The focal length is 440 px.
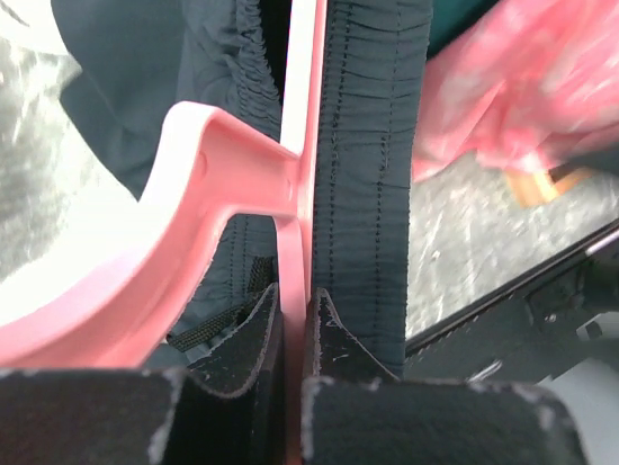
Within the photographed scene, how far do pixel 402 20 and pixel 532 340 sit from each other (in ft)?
1.661

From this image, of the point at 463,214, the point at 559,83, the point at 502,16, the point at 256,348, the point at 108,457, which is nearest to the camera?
the point at 108,457

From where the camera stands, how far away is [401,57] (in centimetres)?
16.2

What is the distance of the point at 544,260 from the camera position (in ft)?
1.856

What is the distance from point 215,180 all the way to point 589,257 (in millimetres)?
626

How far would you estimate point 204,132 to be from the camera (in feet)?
0.273

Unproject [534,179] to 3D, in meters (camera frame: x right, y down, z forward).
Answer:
(0.268, -0.063, 0.519)

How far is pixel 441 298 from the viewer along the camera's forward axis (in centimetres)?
52.7

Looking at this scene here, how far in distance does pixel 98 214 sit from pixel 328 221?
14.22 inches

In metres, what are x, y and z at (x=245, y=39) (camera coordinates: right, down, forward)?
(-0.025, -0.075, 0.173)

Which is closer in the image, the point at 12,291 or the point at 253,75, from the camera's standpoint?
the point at 253,75

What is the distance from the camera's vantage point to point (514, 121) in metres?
0.436

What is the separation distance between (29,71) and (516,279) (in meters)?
0.598

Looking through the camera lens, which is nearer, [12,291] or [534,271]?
[12,291]

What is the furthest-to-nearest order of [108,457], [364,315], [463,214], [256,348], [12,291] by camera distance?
[463,214] > [12,291] > [364,315] > [256,348] > [108,457]

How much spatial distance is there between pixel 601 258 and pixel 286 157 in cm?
59.1

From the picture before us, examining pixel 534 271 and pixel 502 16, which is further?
pixel 534 271

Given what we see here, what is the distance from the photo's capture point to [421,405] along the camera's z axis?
32 millimetres

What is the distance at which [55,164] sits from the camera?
44.6 cm

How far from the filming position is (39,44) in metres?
0.373

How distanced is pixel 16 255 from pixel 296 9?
1.380 feet

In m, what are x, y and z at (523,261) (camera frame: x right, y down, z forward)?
(0.277, 0.038, 0.558)

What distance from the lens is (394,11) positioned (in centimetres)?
15.9
